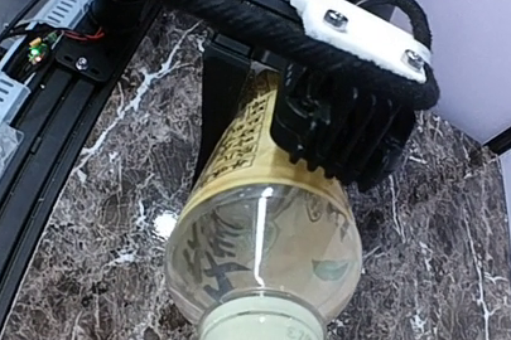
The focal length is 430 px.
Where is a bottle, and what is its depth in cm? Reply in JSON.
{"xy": [264, 251], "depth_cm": 10.9}
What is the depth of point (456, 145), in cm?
73.8
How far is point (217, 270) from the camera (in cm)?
11.1
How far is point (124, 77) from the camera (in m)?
0.484
